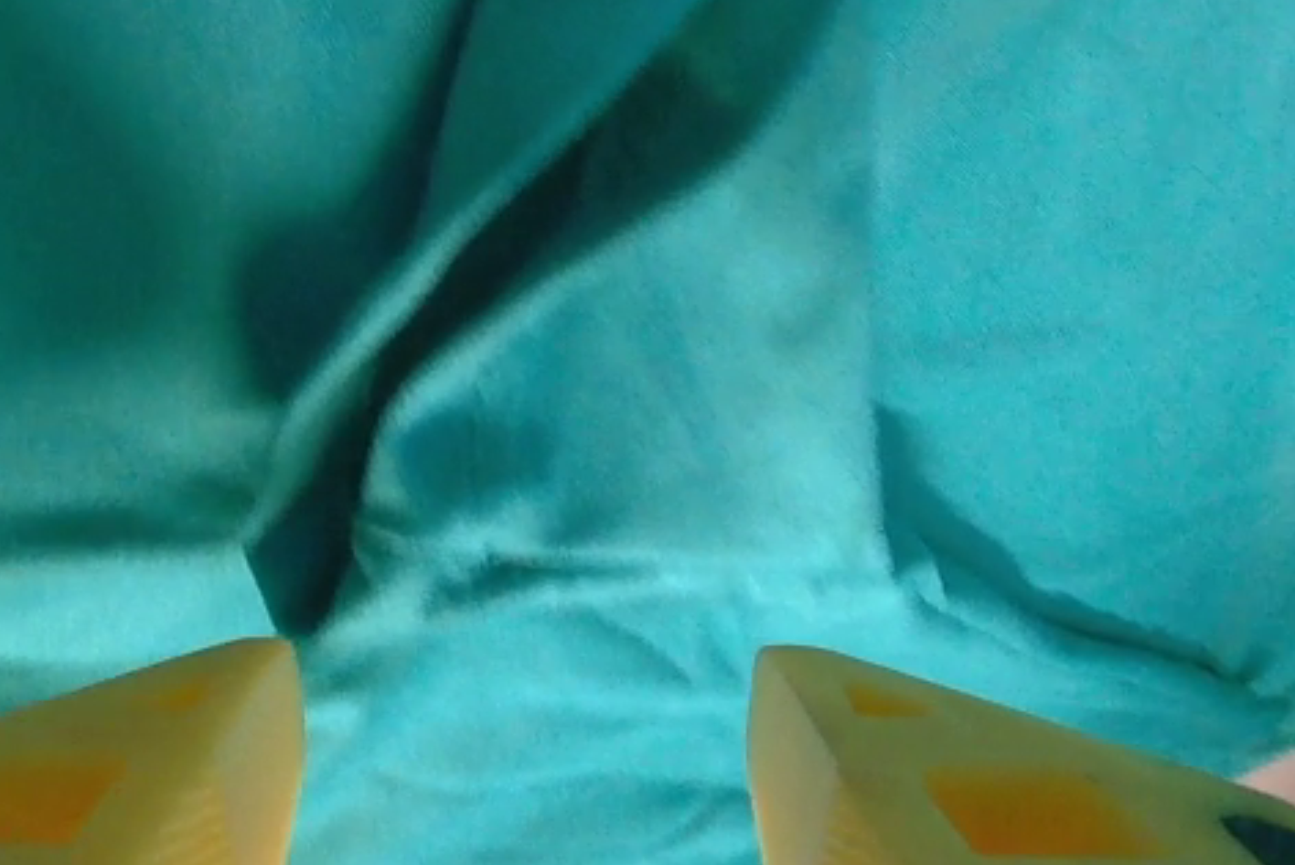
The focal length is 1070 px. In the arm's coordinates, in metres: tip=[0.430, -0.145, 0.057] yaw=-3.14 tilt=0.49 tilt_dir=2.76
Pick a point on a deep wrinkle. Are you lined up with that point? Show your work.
Deep wrinkle: pixel (459, 275)
Going straight down, the gripper lands at: (408, 480)
Error right in the image ≈ 0.010 m
Error up in the image ≈ 0.019 m
Image right, in the arm's axes = (cos(yaw), sin(yaw)) = (cos(-3.14), sin(-3.14)) = (-1.000, -0.002)
Image up, in the arm's axes = (-sin(yaw), cos(yaw)) = (0.002, -1.000)
Move = error right * image right + error up * image up = 0.010 * (-1.000, -0.002) + 0.019 * (0.002, -1.000) = (-0.010, -0.019) m
Target = tip + move = (0.430, -0.145) + (-0.010, -0.019) = (0.420, -0.164) m
Distance to move = sqrt((-0.010)^2 + (-0.019)^2) = 0.021 m
Lined up (within 0.02 m)? 0.021 >= 0.02, so no
